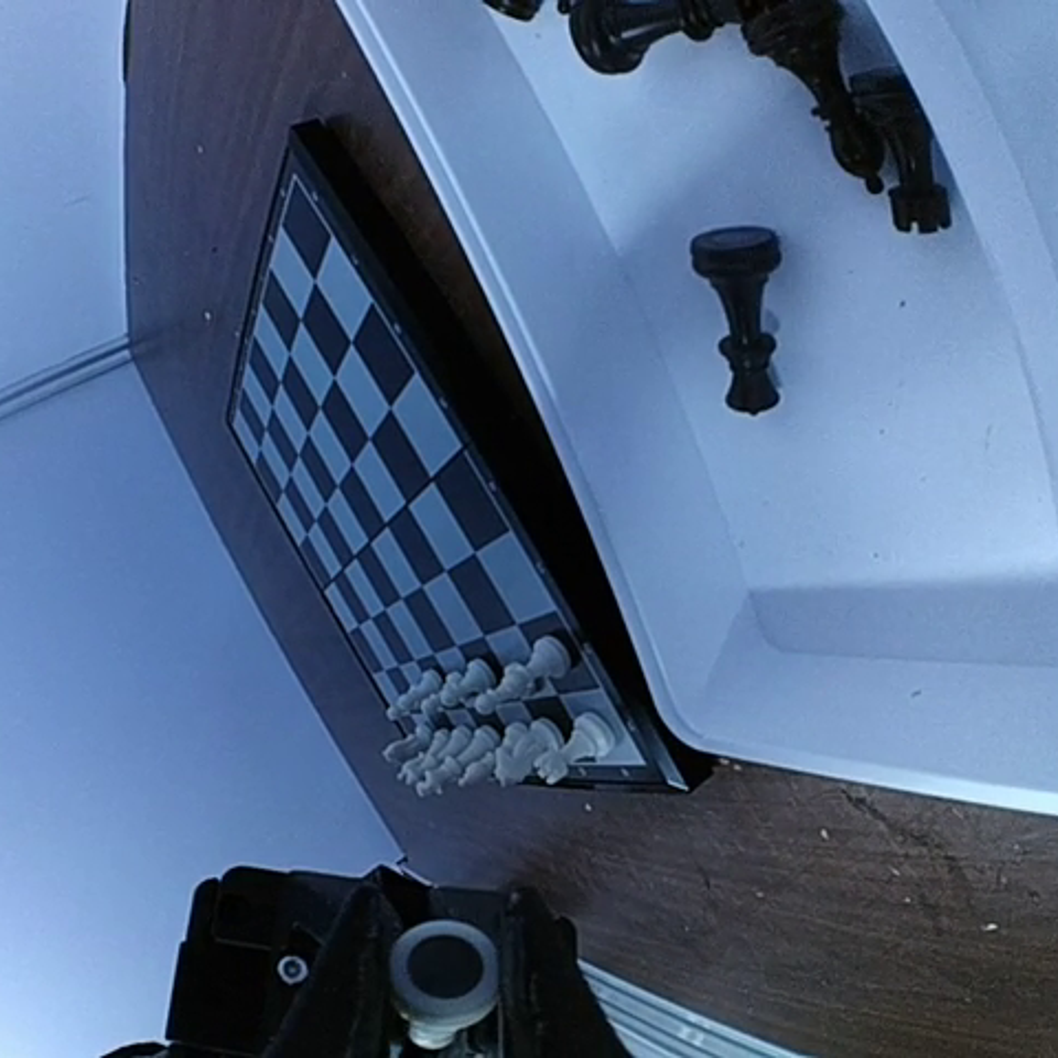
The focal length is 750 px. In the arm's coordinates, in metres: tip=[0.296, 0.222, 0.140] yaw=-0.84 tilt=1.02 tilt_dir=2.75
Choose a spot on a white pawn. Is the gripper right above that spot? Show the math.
White pawn: pixel (594, 739)
Where the gripper would land: (907, 543)
Error right in the image ≈ -0.052 m
Error up in the image ≈ -0.133 m
Image right, in the arm's axes = (cos(yaw), sin(yaw)) = (cos(-0.84), sin(-0.84)) = (0.667, -0.745)
Image up, in the arm's axes = (-sin(yaw), cos(yaw)) = (0.745, 0.667)
Move = error right × image right + error up × image up = -0.052 × (0.667, -0.745) + (-0.133) × (0.745, 0.667) = (-0.134, -0.050) m
New position = tip + move = (0.296, 0.222) + (-0.134, -0.050) = (0.162, 0.172) m
Distance to move = √((-0.134)² + (-0.050)²) = 0.143 m
Lined up (within 0.02 m)? 0.143 ≥ 0.02, so no
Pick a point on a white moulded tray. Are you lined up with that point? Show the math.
White moulded tray: pixel (869, 574)
Where the gripper would land: (907, 543)
Error right in the image ≈ -0.004 m
Error up in the image ≈ -0.014 m
Image right, in the arm's axes = (cos(yaw), sin(yaw)) = (cos(-0.84), sin(-0.84)) = (0.667, -0.745)
Image up, in the arm's axes = (-sin(yaw), cos(yaw)) = (0.745, 0.667)
Move = error right × image right + error up × image up = -0.004 × (0.667, -0.745) + (-0.014) × (0.745, 0.667) = (-0.013, -0.006) m
New position = tip + move = (0.296, 0.222) + (-0.013, -0.006) = (0.283, 0.216) m
Distance to move = √((-0.013)² + (-0.006)²) = 0.014 m
Lined up (within 0.02 m)? 0.014 < 0.02, so yes
